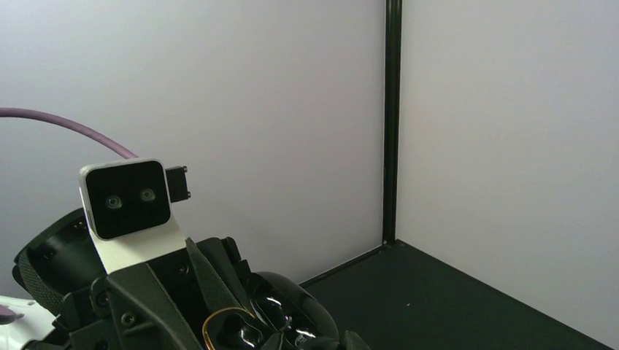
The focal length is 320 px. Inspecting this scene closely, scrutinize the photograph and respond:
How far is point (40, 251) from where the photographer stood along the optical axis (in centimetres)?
19.2

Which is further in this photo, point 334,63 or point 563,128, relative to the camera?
point 334,63

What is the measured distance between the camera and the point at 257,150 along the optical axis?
27.56 inches

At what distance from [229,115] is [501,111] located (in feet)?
1.827

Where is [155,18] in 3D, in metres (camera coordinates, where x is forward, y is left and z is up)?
(0.536, 0.257, 0.270)

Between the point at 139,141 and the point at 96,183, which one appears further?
the point at 139,141

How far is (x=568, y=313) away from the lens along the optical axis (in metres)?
0.620

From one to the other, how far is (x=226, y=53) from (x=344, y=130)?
35.0 centimetres

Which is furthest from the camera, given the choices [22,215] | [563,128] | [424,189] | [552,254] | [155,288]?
[424,189]

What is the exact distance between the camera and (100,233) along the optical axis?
0.170 metres

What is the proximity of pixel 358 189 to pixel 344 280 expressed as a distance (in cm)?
25.4

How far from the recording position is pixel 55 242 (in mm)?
194

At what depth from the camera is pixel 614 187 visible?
51.9 centimetres

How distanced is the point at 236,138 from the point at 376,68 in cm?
42.6

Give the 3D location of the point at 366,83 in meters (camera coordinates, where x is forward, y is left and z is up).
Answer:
(0.827, -0.159, 0.243)

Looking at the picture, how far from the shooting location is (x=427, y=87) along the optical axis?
77.8 centimetres

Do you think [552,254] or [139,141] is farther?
[552,254]

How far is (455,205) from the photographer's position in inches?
30.87

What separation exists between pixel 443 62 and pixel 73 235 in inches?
30.20

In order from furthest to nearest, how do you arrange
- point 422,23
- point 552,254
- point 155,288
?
point 422,23, point 552,254, point 155,288

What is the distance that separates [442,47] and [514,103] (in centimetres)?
20.6

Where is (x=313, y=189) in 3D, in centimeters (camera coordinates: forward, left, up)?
(81.3, -1.9, -3.5)

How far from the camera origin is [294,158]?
2.488ft
